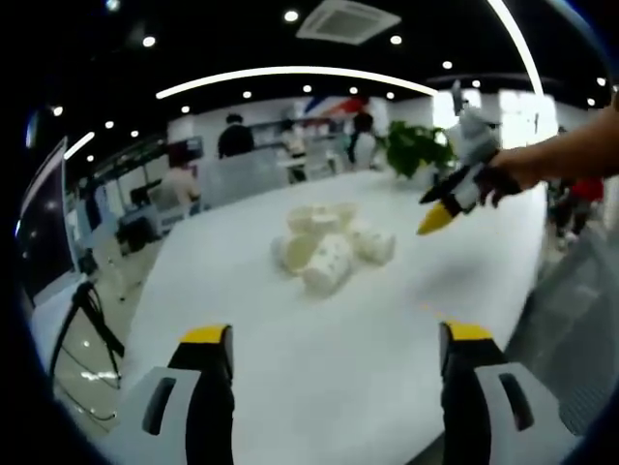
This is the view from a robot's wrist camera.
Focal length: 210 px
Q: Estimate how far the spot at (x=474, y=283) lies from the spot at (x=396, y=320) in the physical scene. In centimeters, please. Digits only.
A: 16.0
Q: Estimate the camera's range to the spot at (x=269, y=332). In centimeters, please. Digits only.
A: 25.7
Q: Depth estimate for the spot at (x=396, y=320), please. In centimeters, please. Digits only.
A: 25.3
